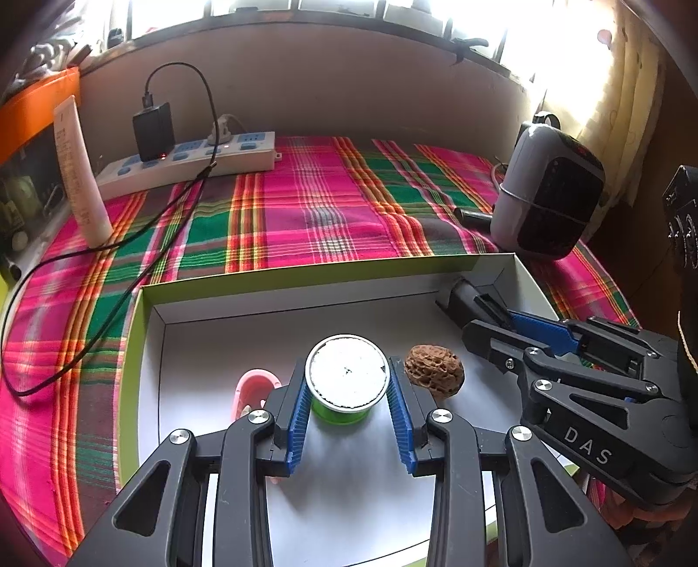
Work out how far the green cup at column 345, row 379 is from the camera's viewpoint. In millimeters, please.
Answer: 103 millimeters
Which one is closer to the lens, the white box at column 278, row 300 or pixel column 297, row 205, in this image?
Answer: the white box at column 278, row 300
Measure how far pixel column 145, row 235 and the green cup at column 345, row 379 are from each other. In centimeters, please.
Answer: 21.5 centimeters
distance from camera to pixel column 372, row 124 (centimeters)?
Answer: 40.5 centimeters
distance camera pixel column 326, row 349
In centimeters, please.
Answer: 11.0 centimeters
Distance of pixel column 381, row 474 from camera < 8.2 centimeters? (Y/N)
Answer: N
